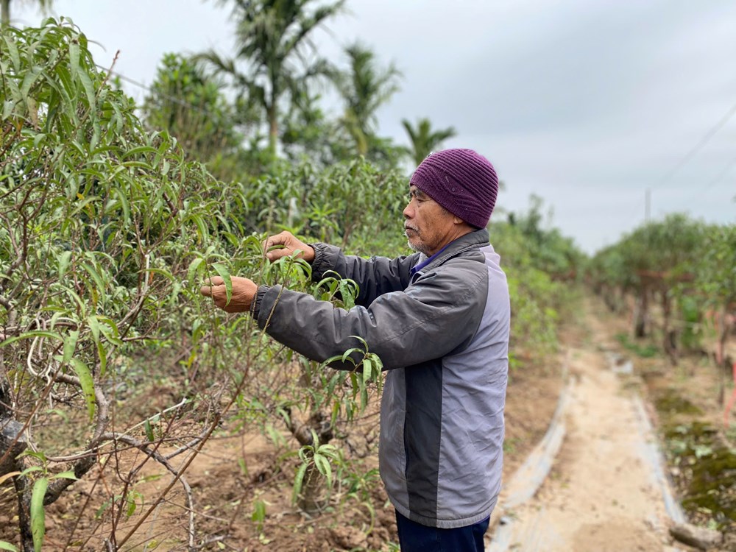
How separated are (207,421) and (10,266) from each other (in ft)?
2.78

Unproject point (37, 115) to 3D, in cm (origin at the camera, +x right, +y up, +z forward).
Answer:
(-91, 44, 148)

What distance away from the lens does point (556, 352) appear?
1019cm

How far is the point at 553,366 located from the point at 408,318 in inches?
384

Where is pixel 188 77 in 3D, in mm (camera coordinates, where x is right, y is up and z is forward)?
(-2490, 2756, 7434)

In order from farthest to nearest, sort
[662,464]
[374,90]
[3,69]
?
[374,90] > [662,464] > [3,69]

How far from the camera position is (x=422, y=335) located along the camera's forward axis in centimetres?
156

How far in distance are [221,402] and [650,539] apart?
3.64 meters

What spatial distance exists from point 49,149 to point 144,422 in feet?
3.05

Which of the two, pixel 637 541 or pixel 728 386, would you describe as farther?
pixel 728 386

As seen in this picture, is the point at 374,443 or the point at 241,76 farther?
the point at 241,76

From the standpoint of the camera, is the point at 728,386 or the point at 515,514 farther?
the point at 728,386

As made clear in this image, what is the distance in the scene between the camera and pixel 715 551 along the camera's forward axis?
12.9 ft

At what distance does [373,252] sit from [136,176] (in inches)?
66.0

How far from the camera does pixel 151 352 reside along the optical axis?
137 inches

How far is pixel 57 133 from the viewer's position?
5.08ft

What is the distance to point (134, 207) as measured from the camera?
1.72 m

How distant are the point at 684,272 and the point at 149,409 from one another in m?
11.6

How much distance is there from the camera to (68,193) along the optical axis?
1528 mm

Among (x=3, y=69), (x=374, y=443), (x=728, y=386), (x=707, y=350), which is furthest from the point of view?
(x=707, y=350)

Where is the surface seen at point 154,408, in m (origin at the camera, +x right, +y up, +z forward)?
(-1.45, -0.90, 3.65)

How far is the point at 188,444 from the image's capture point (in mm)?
2098

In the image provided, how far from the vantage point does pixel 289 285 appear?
6.53 ft
